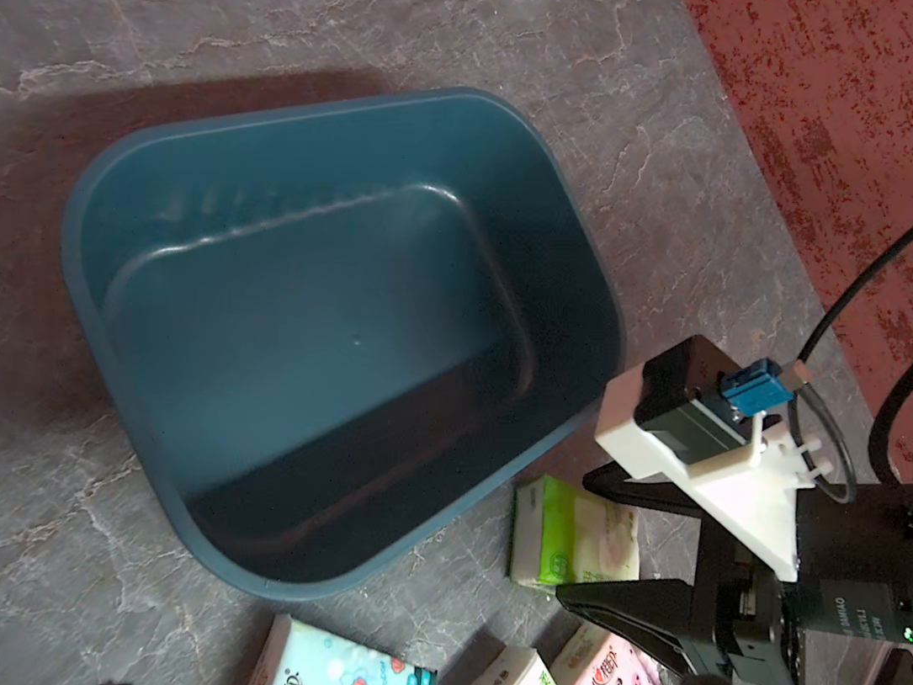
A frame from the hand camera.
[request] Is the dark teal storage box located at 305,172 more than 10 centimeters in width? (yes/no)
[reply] yes
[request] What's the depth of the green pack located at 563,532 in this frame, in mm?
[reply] Around 298 millimeters.
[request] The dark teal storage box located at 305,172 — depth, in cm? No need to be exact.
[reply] Approximately 27 centimeters.
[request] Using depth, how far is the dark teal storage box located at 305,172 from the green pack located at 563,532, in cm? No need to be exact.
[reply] I'd say 21 centimeters.
